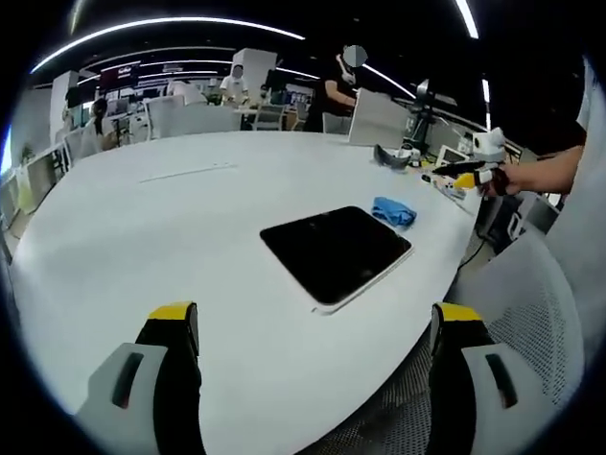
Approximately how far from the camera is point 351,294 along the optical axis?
0.24m

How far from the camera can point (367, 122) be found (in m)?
1.14

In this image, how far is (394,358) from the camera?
0.17 meters

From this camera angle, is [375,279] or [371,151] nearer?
[375,279]

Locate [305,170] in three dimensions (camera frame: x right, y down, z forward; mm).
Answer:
(7, -183, 636)

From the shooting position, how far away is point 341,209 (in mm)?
430

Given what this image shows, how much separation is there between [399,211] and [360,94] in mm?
937

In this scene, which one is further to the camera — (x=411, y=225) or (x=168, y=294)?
(x=411, y=225)

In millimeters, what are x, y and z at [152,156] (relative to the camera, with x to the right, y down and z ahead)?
(-647, -297, 656)

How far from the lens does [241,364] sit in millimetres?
157

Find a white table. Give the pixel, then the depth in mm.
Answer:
(141,227), 296 mm

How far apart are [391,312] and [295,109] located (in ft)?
13.48

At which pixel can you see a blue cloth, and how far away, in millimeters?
[392,211], 416 millimeters

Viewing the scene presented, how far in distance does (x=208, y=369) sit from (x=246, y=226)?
0.797 feet

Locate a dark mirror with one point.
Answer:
[336, 252]

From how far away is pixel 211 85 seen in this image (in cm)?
352.4

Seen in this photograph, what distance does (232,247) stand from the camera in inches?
11.66

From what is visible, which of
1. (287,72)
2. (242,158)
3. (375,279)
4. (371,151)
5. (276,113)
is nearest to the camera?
(375,279)

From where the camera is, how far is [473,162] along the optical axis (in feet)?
1.02

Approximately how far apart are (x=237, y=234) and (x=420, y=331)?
30.6cm
